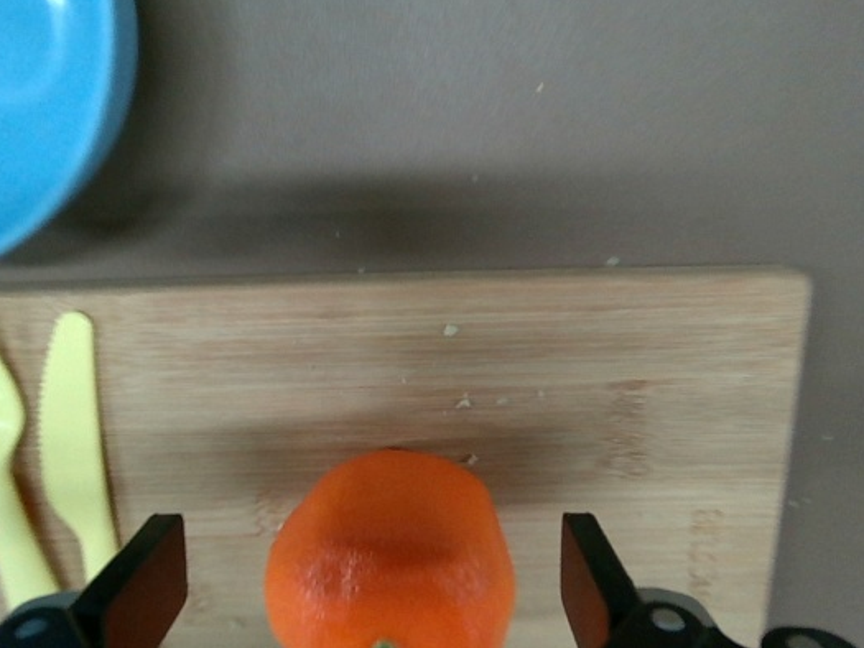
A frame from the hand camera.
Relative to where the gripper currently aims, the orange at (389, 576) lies 0.1 inches to the right and 0.5 inches down.
